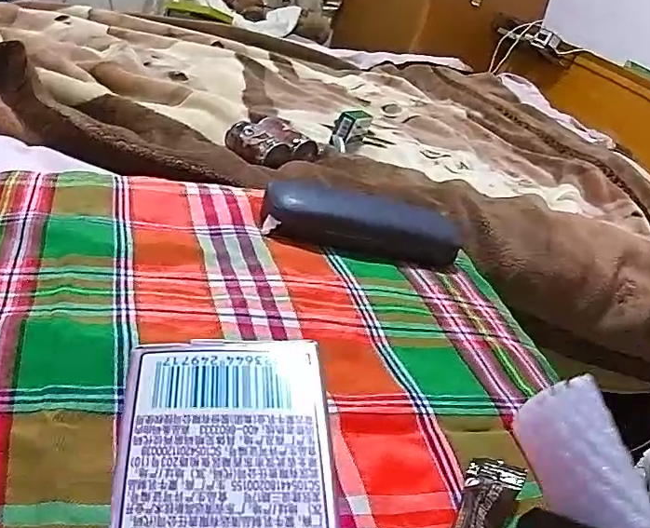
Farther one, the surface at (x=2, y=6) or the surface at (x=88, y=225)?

The surface at (x=2, y=6) is further.

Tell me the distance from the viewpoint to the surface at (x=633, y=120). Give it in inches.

63.1in or so.

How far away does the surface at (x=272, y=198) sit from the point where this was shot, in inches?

Looks like 15.0in.

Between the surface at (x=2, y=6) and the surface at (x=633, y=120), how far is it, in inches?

71.4in

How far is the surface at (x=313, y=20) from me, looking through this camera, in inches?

That's 98.6in.

